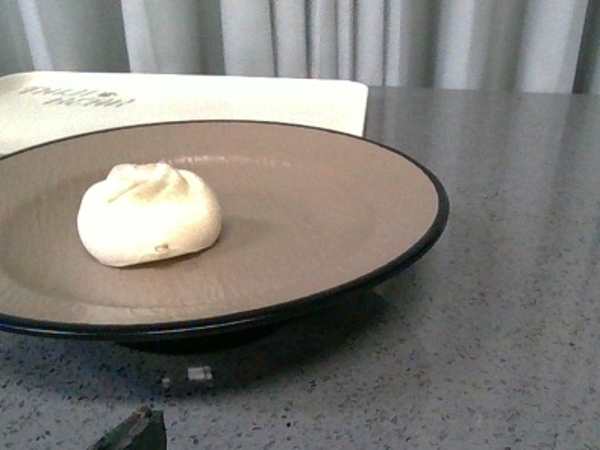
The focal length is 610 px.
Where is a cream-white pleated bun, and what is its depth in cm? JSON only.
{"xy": [152, 212], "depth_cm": 24.0}
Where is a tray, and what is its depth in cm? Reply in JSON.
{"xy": [17, 111], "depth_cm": 56.7}
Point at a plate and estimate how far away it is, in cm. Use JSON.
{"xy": [329, 209], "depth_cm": 30.3}
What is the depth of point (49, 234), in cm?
27.1
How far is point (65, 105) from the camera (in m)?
0.586
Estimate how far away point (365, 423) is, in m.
0.209
